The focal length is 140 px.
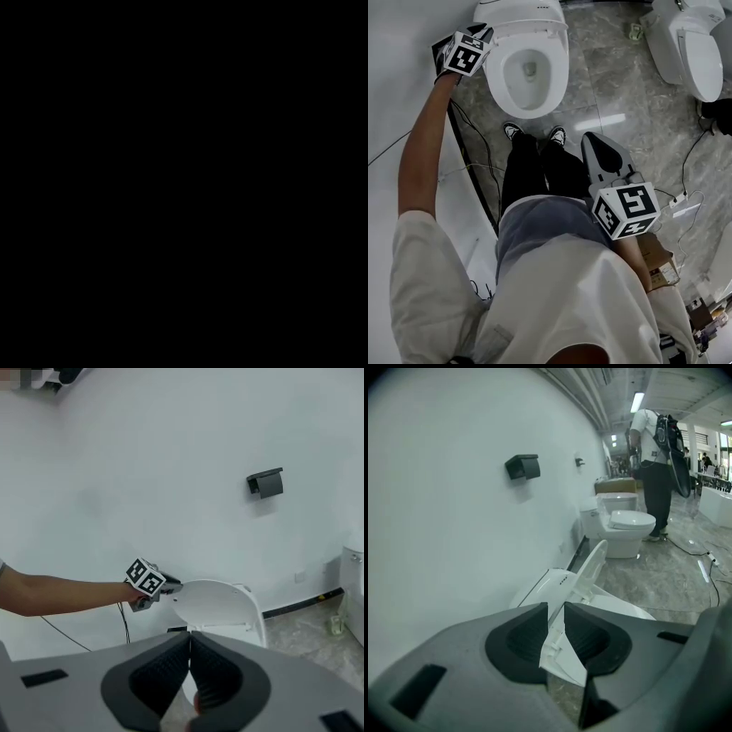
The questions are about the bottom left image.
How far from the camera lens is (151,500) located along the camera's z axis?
2.788ft

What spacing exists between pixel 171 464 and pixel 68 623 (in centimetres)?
155.6

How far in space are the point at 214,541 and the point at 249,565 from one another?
29.1 centimetres

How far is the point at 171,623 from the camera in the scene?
48.68 inches

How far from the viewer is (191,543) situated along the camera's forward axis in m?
0.904

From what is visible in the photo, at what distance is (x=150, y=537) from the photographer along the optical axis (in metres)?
0.944

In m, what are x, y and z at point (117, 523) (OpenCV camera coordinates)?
(-0.458, -0.195, 0.951)

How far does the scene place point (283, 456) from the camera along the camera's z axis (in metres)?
0.600

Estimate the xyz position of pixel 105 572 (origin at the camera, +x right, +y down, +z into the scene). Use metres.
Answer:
(-0.662, 0.181, 1.118)

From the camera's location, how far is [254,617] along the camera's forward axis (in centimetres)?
58.1

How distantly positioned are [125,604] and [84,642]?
696 mm

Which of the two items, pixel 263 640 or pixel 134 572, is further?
pixel 263 640

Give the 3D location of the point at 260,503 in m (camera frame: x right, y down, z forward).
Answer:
(0.447, -0.279, 0.725)

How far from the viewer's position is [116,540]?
100.3cm

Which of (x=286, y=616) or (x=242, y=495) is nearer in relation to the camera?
(x=242, y=495)

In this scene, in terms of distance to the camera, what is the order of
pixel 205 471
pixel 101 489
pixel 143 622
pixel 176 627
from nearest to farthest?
pixel 205 471 → pixel 101 489 → pixel 143 622 → pixel 176 627

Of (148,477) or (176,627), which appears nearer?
(148,477)

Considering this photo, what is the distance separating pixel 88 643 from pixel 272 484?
6.113ft

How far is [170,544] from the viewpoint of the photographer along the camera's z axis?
0.936m

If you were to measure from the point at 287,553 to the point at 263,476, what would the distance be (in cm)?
52.0

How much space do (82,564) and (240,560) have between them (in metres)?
1.302

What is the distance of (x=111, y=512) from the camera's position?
92.9 cm

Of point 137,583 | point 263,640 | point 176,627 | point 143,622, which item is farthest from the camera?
point 176,627
